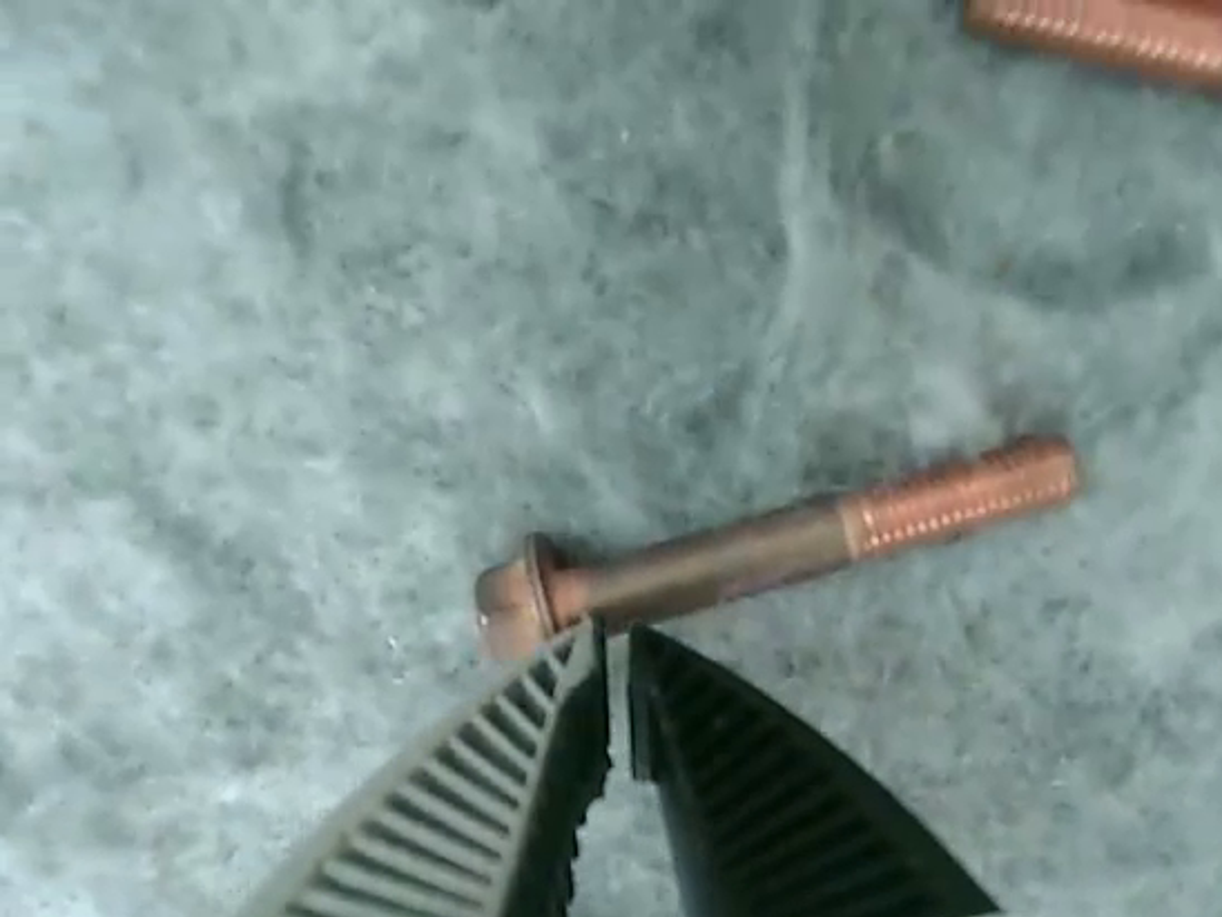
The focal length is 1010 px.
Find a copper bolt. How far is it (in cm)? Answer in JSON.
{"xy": [781, 543], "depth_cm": 13.3}
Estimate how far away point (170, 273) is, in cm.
12.1
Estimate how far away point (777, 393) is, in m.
0.129
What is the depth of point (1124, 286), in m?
0.125
